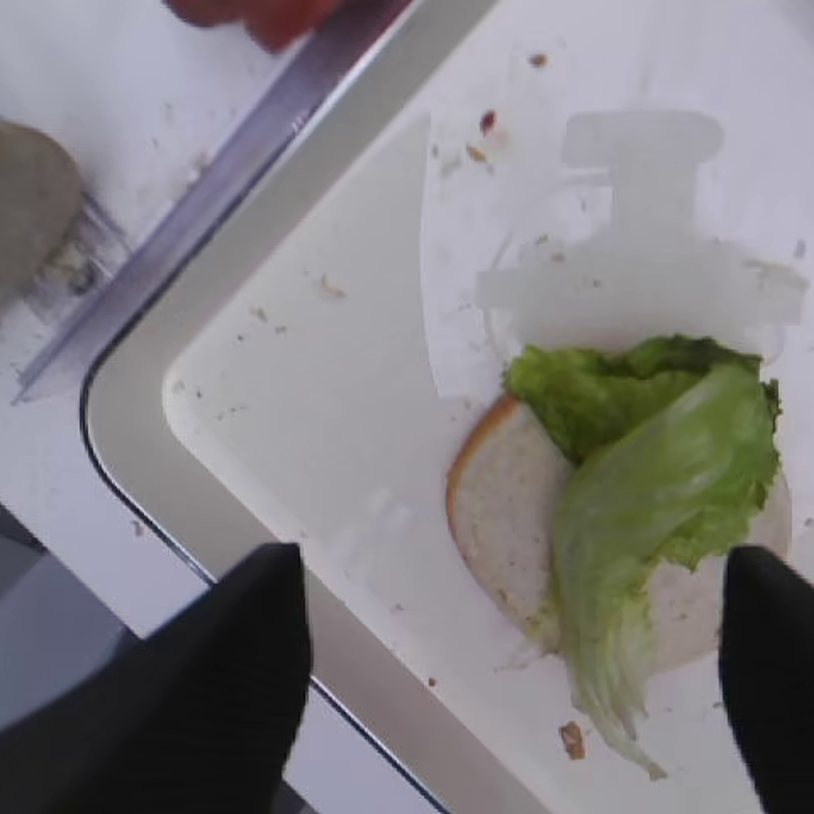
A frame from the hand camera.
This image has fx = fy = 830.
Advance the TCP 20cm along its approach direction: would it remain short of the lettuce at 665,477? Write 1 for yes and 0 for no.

0

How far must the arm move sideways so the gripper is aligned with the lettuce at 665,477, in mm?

right by 35mm

